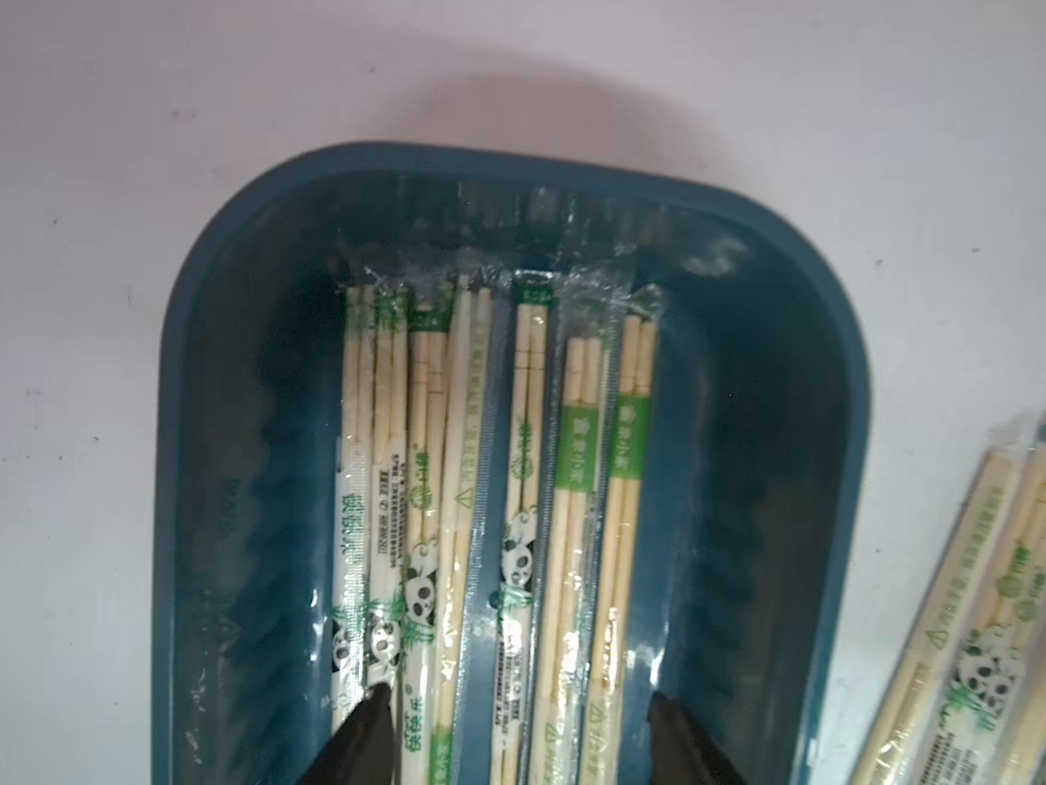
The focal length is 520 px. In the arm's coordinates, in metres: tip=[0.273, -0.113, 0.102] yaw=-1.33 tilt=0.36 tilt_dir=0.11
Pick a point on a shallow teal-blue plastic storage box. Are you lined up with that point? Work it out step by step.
Shallow teal-blue plastic storage box: pixel (788, 463)
Where the gripper would land: (503, 562)
Gap right in the image ≈ 0.078 m
Gap up in the image ≈ 0.038 m
Image right, in the arm's axes = (cos(yaw), sin(yaw)) = (cos(-1.33), sin(-1.33)) = (0.238, -0.971)
Image up, in the arm's axes = (-sin(yaw), cos(yaw)) = (0.971, 0.238)
Move = gap right × image right + gap up × image up = 0.078 × (0.238, -0.971) + 0.038 × (0.971, 0.238) = (0.055, -0.067) m
Goal = tip + move = (0.273, -0.113) + (0.055, -0.067) = (0.328, -0.180) m
Distance to move = √(0.055² + (-0.067)²) = 0.087 m
Lined up (within 0.02 m)? 0.087 ≥ 0.02, so no
